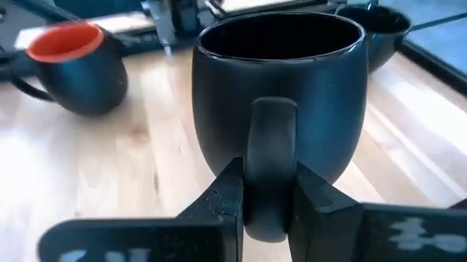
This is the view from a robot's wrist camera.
To swap the places of the handle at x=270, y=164 and the black mug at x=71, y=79, which way in the image must the black mug move, left or right?
1: left
2: right
2: right
Using top-left origin pixel coordinates, which of the black mug or the handle has the minimum vertical coordinate?
1: the black mug
2: the handle
1: the black mug
With x counting up from the image's left edge, would assigning the black mug's x to the handle by mistake give an x that is too large or too small?
1: too small
2: too large
1: too small
Would making a life-size cutout of the handle as large as the black mug really is require scaling it up?
1: yes
2: no
1: yes
Of the statements the handle is nearer or the black mug is nearer, regarding closeness to the lens, which one is an error?
1: the handle is nearer
2: the black mug is nearer
2: the black mug is nearer
